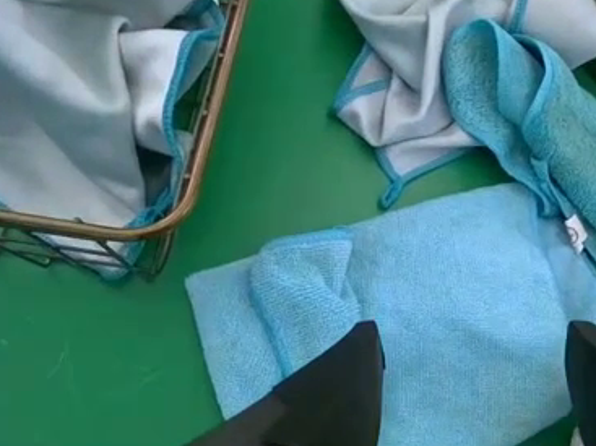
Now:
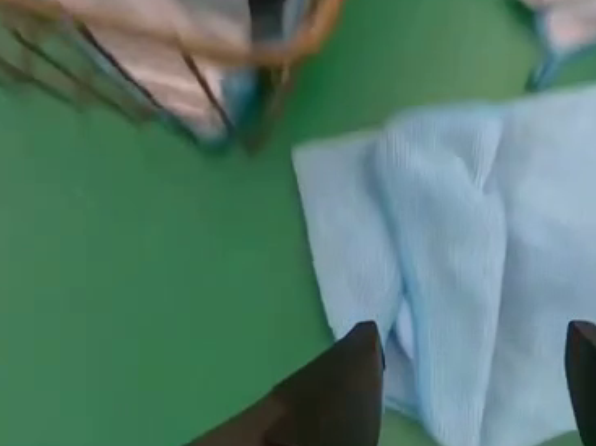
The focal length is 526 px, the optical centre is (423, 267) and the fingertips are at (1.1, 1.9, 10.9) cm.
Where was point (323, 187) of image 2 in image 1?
[213, 304]
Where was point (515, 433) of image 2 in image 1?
out of view
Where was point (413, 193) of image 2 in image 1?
[284, 302]
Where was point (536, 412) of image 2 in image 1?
out of view
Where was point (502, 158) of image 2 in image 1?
[354, 266]
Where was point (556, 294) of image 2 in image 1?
[407, 370]
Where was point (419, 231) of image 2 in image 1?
[292, 331]
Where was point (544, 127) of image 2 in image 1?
[387, 238]
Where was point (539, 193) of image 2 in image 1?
[387, 291]
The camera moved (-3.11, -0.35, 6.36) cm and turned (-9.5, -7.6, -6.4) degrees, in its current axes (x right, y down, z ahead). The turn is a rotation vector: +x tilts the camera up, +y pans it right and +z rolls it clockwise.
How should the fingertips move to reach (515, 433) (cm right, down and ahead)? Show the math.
Same point in image 1: out of view, so can't triangulate
Depth by eye ≈ 23.0 cm
Right of the camera = (x - centre x) * depth / focal length = (515 - 423) * 23.0 / 526 = 4.0 cm
Down from the camera = (y - centre y) * depth / focal length = (433 - 267) * 23.0 / 526 = 7.3 cm
Offset = (right, down, depth) - fingertips = (4.0, 7.3, 23.0) - (1.1, 1.9, 10.9) = (2.9, 5.4, 12.1) cm
If I closed now, would that point be between the fingertips? no
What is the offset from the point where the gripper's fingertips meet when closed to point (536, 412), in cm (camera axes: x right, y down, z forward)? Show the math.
Same point in image 1: out of view, so can't triangulate
Depth by eye ≈ 23.5 cm
Right of the camera = (x - centre x) * depth / focal length = (536 - 423) * 23.5 / 526 = 5.0 cm
Down from the camera = (y - centre y) * depth / focal length = (412 - 267) * 23.5 / 526 = 6.5 cm
Offset = (right, down, depth) - fingertips = (5.0, 6.5, 23.5) - (1.1, 1.9, 10.9) = (3.9, 4.6, 12.6) cm
If I closed now, would that point be between the fingertips? no
